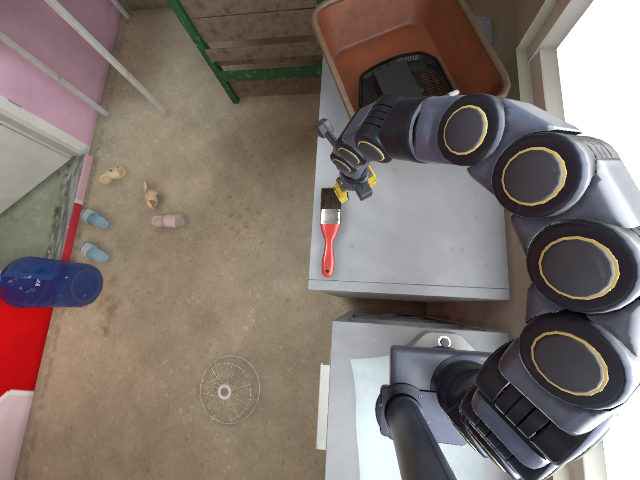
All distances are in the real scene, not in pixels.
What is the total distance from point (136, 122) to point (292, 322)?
1.699m

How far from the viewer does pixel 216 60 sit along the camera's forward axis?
156.3 centimetres

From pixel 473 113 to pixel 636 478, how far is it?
1.879ft

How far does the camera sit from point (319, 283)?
28.15 inches

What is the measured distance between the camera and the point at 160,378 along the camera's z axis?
5.350 feet

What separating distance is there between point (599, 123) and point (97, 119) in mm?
2624

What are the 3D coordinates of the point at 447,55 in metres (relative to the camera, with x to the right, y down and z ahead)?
(0.326, -0.472, 0.763)

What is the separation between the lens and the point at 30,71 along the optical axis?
1.654 meters

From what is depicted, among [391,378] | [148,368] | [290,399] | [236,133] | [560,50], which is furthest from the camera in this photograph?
[236,133]

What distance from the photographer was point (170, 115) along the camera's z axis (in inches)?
78.11

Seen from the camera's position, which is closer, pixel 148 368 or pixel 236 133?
pixel 148 368

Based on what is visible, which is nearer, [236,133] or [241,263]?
[241,263]

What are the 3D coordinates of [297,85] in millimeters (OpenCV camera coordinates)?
(-133, -915, 1765)

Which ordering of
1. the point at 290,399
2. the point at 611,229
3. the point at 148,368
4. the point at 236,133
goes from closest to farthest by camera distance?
the point at 611,229 → the point at 290,399 → the point at 148,368 → the point at 236,133

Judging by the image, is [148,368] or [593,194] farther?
[148,368]

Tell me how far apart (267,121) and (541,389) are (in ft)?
6.354

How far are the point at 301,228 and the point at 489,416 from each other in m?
1.496

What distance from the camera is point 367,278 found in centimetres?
70.2

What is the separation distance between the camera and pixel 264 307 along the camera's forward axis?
1631 millimetres

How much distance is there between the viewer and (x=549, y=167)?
0.166m

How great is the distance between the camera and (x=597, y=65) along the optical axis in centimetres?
50.3

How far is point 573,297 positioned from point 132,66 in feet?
9.033

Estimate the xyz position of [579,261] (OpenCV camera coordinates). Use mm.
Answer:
(138, 11, 158)
